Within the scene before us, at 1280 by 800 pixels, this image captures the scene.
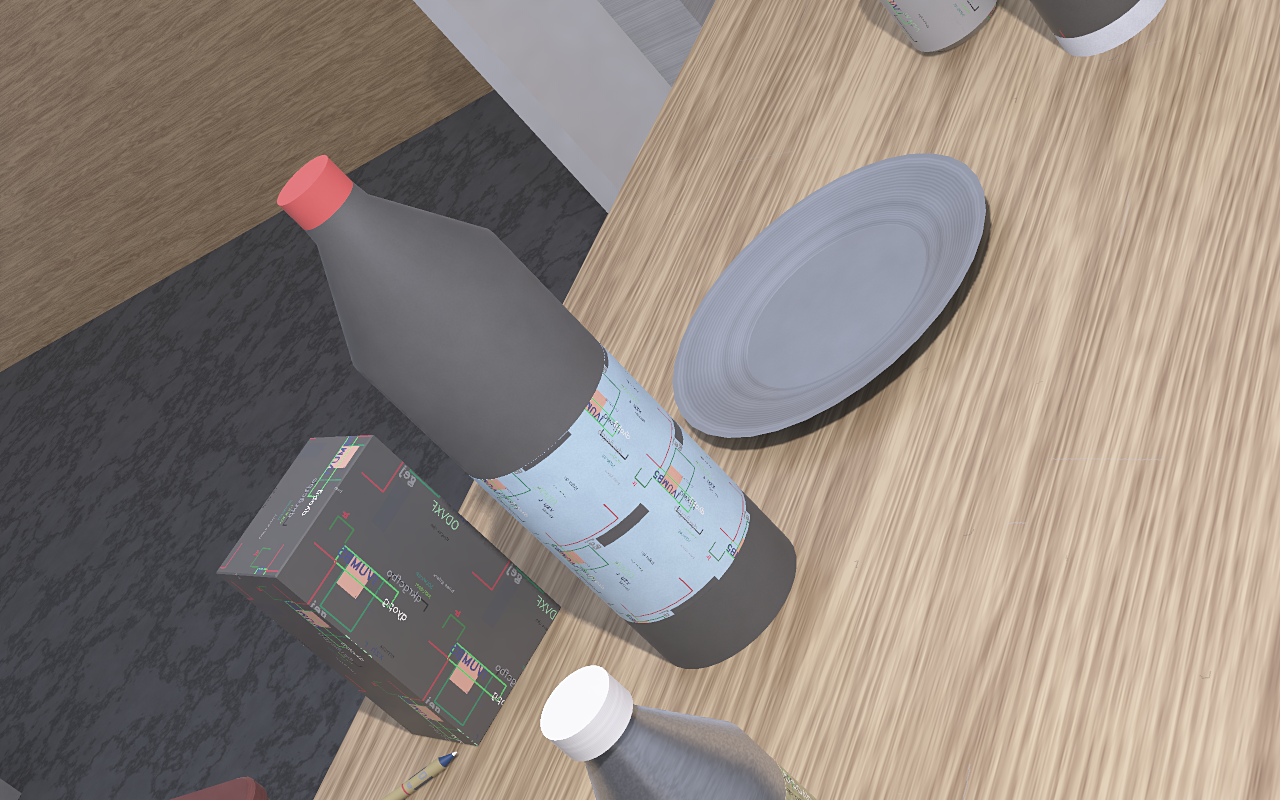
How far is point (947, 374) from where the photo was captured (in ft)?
3.188

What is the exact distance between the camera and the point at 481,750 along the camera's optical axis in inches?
40.09

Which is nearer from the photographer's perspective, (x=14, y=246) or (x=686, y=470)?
(x=686, y=470)

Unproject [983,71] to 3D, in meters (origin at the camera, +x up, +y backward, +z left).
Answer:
(0.202, -1.158, -0.211)

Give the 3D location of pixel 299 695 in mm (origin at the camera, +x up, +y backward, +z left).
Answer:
(-488, -3110, 562)

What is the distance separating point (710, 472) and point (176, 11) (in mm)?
3909

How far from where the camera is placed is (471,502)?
3.986 feet

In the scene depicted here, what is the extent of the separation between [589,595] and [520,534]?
4.27 inches

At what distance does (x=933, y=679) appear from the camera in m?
0.827

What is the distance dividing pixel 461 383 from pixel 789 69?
23.09 inches

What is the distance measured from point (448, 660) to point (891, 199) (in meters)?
0.371

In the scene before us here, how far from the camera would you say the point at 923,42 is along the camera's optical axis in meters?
1.203

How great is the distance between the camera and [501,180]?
13.330 feet

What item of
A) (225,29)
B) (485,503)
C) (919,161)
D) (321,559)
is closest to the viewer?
(321,559)

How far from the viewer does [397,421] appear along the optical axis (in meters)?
3.581

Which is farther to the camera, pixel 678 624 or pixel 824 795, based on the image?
pixel 678 624

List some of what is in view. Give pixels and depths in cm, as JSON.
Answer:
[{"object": "bottle", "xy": [545, 419], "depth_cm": 85.0}, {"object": "box", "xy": [391, 588], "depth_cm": 99.2}]

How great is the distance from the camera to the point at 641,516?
0.883m
